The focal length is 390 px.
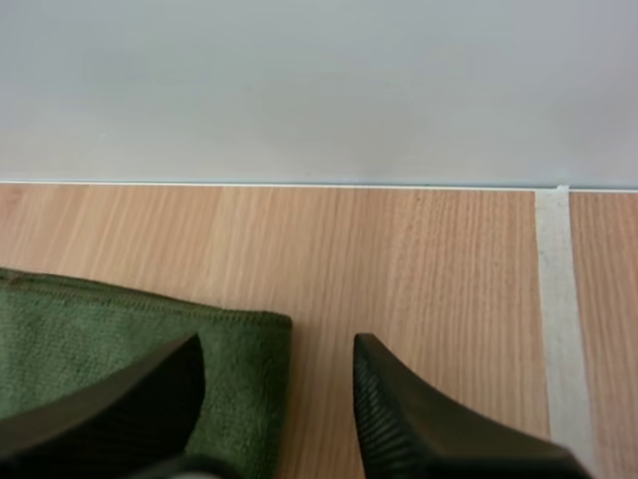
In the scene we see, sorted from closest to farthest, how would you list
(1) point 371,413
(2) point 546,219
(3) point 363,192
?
(1) point 371,413
(2) point 546,219
(3) point 363,192

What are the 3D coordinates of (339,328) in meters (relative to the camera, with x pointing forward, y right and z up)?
(0.147, 0.008, -0.034)

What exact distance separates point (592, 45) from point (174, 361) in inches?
5.27

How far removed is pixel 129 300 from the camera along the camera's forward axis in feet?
0.57

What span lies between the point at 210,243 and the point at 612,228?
15.9 cm

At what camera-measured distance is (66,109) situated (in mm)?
154

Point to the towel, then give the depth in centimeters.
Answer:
[96,321], 17.2 centimeters

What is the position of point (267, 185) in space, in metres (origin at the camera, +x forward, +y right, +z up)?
(0.183, -0.024, 0.025)

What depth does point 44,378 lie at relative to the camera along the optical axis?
6.57 inches

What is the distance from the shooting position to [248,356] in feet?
0.47

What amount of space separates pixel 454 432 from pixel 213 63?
11.6 centimetres

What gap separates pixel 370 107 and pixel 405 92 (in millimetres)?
13

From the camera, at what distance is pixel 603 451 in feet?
0.38

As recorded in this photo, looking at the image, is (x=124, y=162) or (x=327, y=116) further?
(x=124, y=162)

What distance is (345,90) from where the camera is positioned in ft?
0.40

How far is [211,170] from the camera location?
0.18 metres

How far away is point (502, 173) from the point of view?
0.15 m

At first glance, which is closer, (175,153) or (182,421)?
(182,421)
